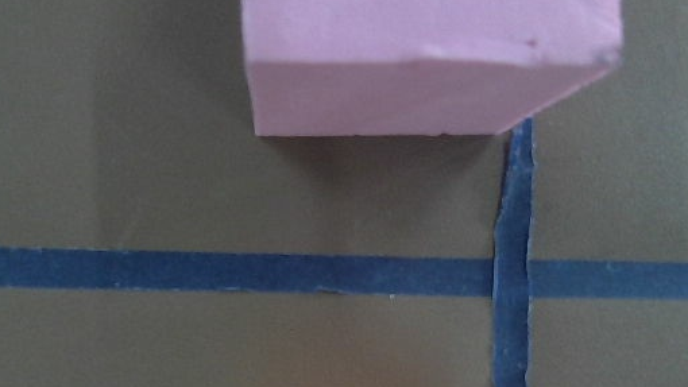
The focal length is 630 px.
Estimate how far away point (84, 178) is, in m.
0.156
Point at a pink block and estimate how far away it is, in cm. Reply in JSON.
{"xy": [382, 30], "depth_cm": 10.1}
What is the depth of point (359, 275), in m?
0.160
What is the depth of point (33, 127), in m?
0.155
